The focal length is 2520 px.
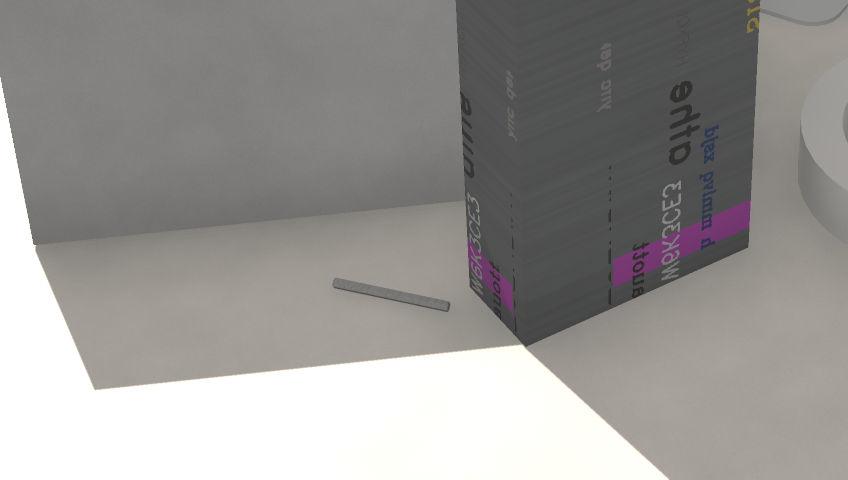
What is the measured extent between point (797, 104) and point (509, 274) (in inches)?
6.54

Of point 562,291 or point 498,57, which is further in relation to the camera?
point 562,291

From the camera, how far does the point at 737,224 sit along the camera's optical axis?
880mm

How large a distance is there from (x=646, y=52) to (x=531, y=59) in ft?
0.150

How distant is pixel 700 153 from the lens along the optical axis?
0.848 metres

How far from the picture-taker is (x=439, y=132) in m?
0.894

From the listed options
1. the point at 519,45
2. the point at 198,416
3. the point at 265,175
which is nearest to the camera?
the point at 519,45

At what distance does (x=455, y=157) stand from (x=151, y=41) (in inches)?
4.71

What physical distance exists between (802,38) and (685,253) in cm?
14.8

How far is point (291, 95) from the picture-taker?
2.876 ft

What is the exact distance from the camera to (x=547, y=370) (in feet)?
2.788

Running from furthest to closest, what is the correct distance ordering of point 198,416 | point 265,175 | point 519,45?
point 265,175 > point 198,416 > point 519,45

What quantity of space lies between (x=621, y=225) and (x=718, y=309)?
0.050 m

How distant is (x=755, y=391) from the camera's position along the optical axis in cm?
83.7

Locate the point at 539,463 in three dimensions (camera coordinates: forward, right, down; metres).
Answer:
(0.817, 0.037, 0.072)

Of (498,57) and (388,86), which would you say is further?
(388,86)

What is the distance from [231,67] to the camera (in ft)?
2.842

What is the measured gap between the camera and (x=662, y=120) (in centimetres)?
82.9

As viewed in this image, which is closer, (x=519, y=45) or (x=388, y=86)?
(x=519, y=45)

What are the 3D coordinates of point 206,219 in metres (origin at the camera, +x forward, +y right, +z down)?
(0.909, -0.078, -0.007)

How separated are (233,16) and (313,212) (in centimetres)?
9.2

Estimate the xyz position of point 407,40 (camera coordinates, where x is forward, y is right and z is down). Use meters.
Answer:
(0.866, -0.006, -0.068)

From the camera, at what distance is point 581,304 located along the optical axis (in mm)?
860
